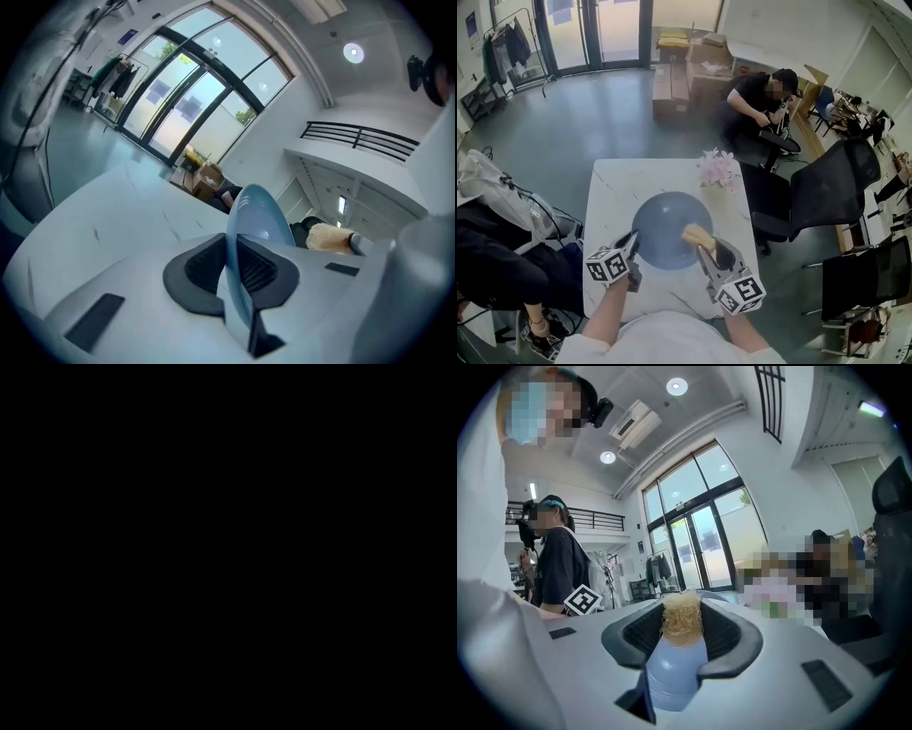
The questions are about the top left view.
(1) please estimate depth for the point at (157, 138)
I need it in m.
Solution: That's 2.10 meters.
(2) Depth estimate for the point at (259, 154), please. I need it in m.
Solution: Approximately 2.67 meters.
(3) How far does the point at (172, 158) lie from the point of view of this shot in m?
Solution: Maybe 2.34 meters.
(4) Would the point at (260, 146) be more than 5 meters from the camera in this shot? Answer yes or no.
Solution: No
(5) quick q: the point at (209, 186) under 0.77 meters from the cam? Answer yes or no.
Solution: No
(6) How far from the point at (172, 158) is the point at (300, 217) in m?
Solution: I get 5.94 meters.
(7) Please verify whether the lens is less than 1 meter from the point at (199, 168). Answer yes or no.
Solution: No
(8) The point at (300, 217) is how far from the camera in m?
Solution: Roughly 4.63 meters.
